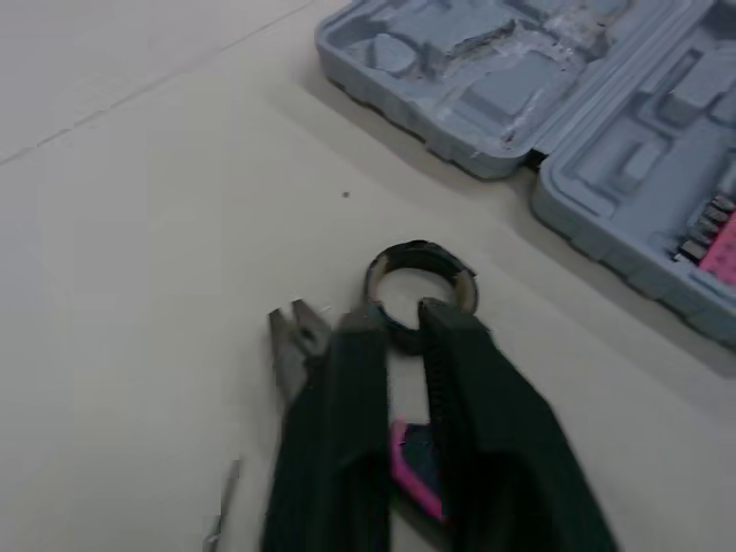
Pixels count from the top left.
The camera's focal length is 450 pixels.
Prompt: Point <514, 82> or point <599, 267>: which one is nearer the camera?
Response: point <599, 267>

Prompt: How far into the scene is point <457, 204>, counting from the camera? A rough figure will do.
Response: 8 inches

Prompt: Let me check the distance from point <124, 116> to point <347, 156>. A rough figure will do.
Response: 5 inches

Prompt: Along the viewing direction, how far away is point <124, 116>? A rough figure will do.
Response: 9 inches

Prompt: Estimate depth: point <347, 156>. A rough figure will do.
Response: 9 inches

